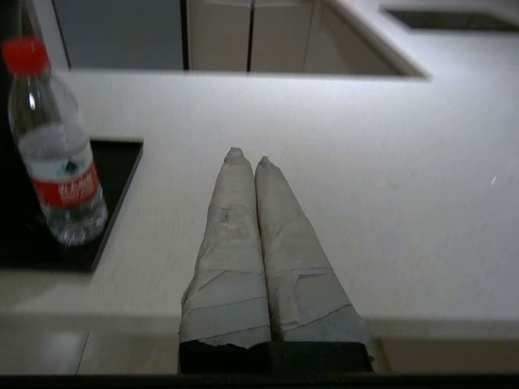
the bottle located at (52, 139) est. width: 5.9 centimetres
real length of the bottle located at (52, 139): 20.9 centimetres
